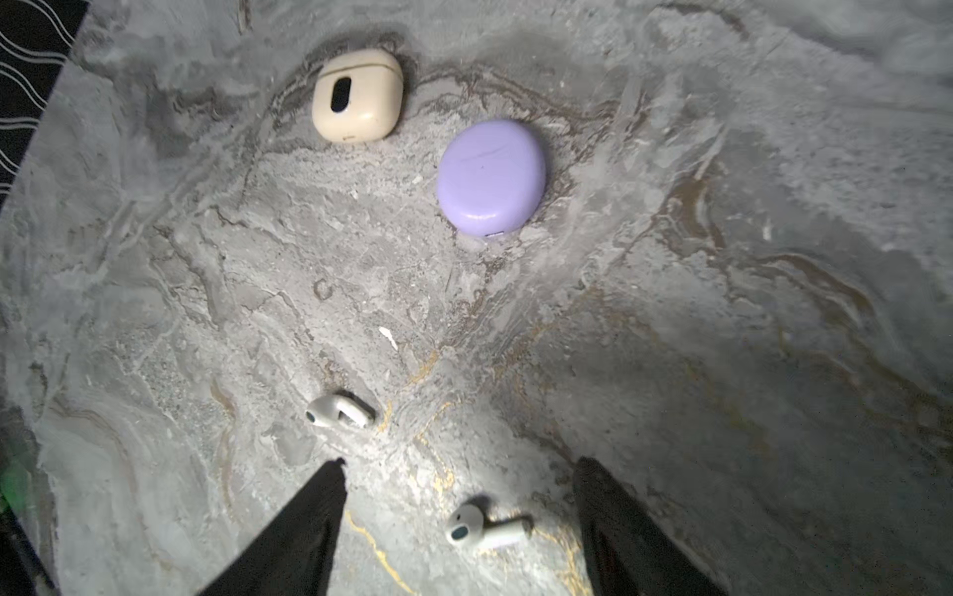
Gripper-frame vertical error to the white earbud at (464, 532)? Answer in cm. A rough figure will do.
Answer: down by 4
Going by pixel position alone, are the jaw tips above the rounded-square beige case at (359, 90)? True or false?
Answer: False
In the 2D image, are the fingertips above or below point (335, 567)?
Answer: Above
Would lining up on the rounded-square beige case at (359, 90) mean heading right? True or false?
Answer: False
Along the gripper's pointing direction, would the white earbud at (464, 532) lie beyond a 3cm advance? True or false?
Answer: False
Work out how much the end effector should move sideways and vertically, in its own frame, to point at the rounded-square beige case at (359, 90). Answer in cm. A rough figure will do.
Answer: left by 5 / up by 10
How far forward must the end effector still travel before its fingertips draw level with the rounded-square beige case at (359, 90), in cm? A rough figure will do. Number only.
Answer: 14
